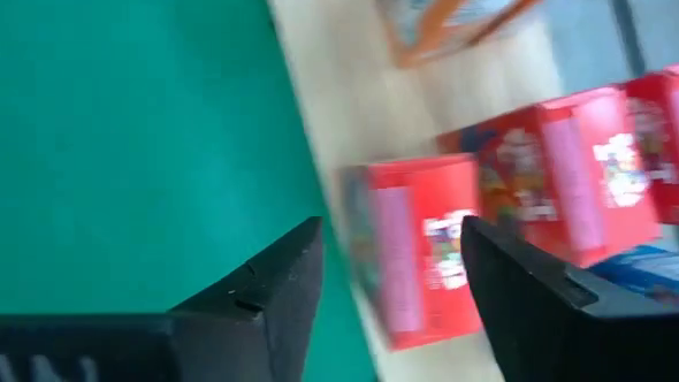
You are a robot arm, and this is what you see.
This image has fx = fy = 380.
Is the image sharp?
No, it is blurry.

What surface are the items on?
They are on a pale, light-coloured surface beside a green area.

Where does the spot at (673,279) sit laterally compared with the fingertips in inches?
Right: 5.5 inches.

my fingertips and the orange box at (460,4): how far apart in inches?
4.4 inches.

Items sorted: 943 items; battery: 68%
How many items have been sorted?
943 items

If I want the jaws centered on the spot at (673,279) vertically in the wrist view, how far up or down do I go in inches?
Down: 2.2 inches.

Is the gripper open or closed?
It is open.

